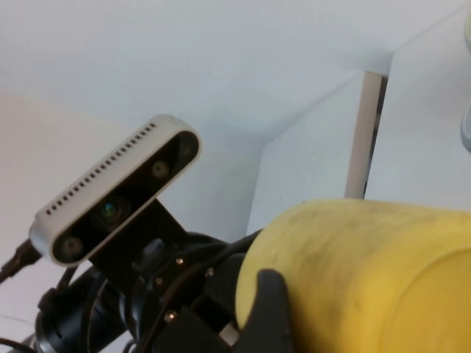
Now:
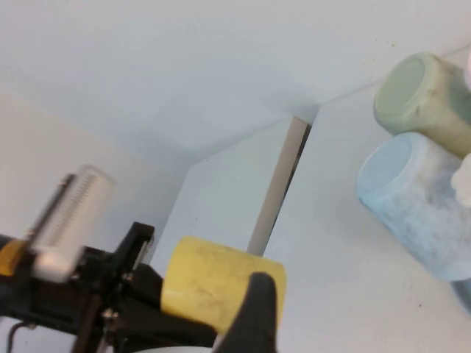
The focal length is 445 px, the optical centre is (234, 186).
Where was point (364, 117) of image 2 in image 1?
[450, 53]
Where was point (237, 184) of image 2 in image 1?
[316, 156]
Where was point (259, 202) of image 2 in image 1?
[344, 171]
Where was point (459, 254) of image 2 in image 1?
out of view
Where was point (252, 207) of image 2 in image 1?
[337, 177]
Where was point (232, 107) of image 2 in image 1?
[296, 77]
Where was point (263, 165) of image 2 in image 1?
[341, 131]
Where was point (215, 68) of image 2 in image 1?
[271, 39]
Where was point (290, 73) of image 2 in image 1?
[354, 24]
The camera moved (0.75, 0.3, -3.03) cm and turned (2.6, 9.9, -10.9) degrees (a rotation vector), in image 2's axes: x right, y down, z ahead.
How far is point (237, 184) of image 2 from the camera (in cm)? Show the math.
Match in image 1: (316, 156)
Lens distortion: small
Corrected for the turn = (316, 156) rotated by (-2.6, -9.9, 10.9) degrees = (241, 185)
Disparity in x = 241 − 237 = 4 px, too small to triangulate
Depth by eye ≈ 100.2 cm
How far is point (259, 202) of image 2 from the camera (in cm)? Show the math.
Match in image 1: (344, 171)
Lens distortion: small
Corrected for the turn = (344, 171) rotated by (-2.6, -9.9, 10.9) degrees = (264, 205)
Disparity in x = 264 − 259 = 5 px, too small to triangulate
Depth by eye ≈ 85.1 cm
